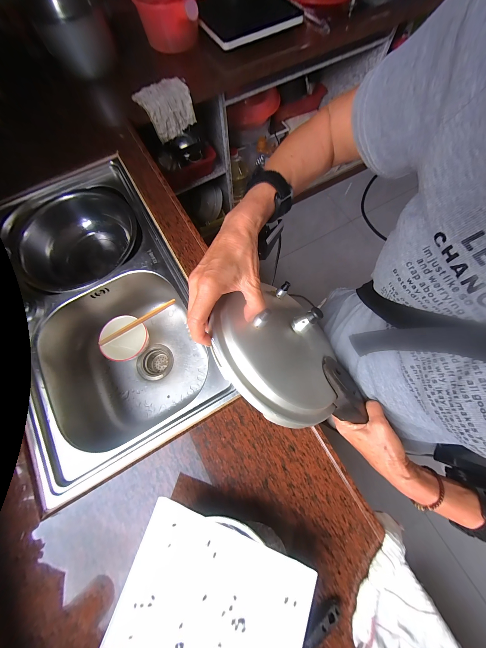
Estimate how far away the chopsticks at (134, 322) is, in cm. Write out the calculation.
Opposite edges: (99, 344), (175, 300)
Real span: about 25.7 cm
Span in pixels = sqrt((175 - 99)^2 + (344 - 300)^2) = 88 px
Focal length: about 220 px
Distance = focal length * real span / span in pixels = 220 * 25.7 / 88 = 64.2 cm
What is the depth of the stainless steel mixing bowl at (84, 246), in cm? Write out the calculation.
Opposite edges: (18, 239), (136, 238)
Real span: about 33.4 cm
Span in pixels = sqrt((136 - 18)^2 + (239 - 238)^2) = 118 px
Distance = focal length * real span / span in pixels = 220 * 33.4 / 118 = 62.3 cm
